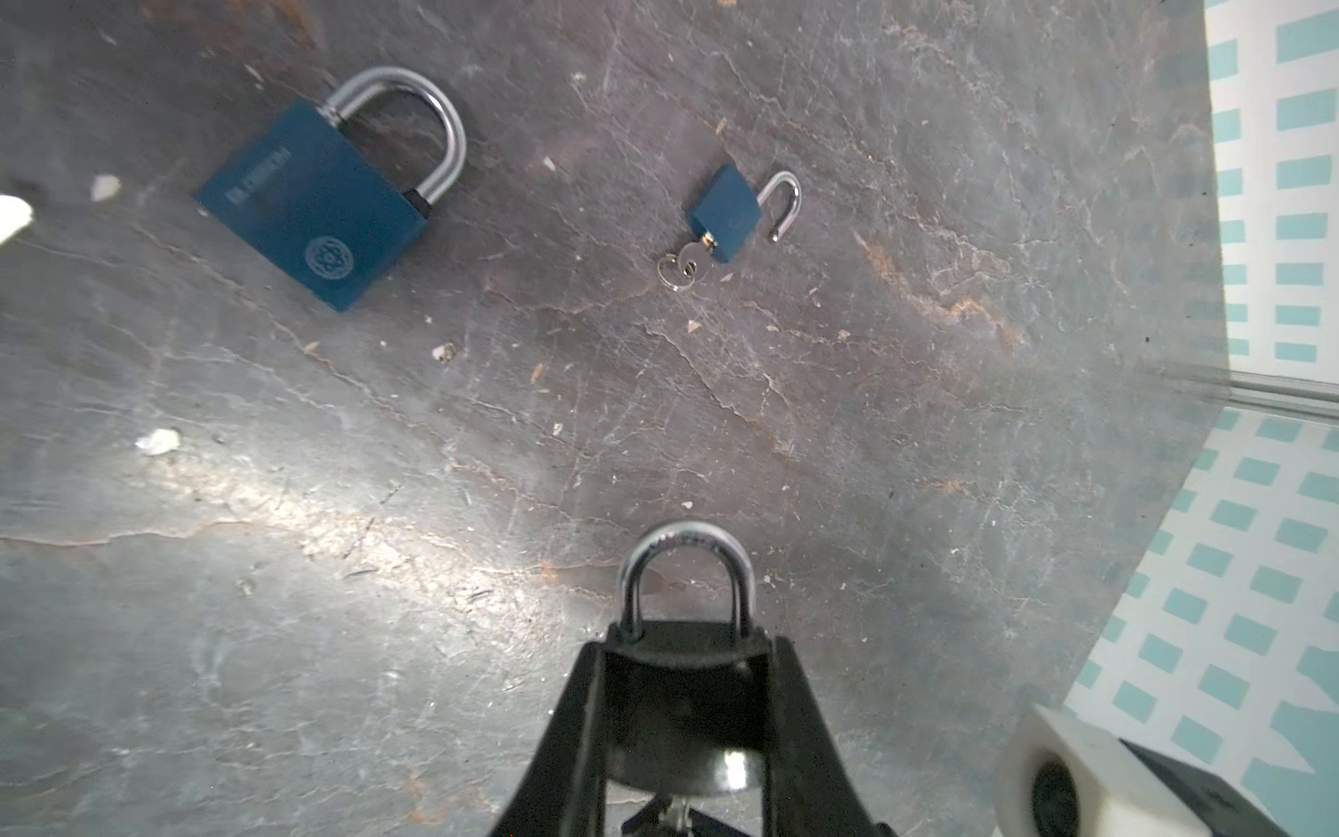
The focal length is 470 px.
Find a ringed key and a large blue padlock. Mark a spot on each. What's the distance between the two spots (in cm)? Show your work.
Ringed key: at (684, 264), depth ~ 18.2 cm
Large blue padlock: at (319, 210), depth ~ 12.1 cm
Gap across the image ~ 9.5 cm
Depth gap = 18.2 - 12.1 = 6.1 cm
Distance = sqrt(gap across the image**2 + depth gap**2) = sqrt(9.5**2 + 6.1**2) = 11.3 cm
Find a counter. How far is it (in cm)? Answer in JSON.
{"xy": [942, 508], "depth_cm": 31.8}
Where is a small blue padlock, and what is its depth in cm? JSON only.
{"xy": [726, 213], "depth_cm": 18.1}
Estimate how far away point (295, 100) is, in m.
0.124
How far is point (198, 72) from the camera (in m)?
0.115
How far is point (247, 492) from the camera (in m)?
0.137
